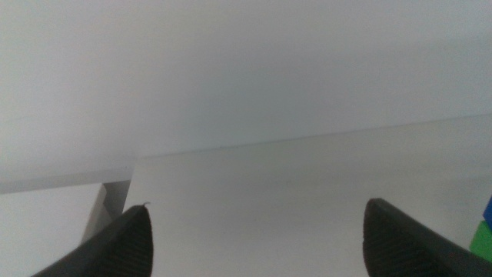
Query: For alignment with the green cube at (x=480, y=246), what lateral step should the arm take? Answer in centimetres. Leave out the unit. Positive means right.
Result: +25.6
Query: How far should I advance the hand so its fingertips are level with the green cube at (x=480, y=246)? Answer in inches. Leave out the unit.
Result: 8.5
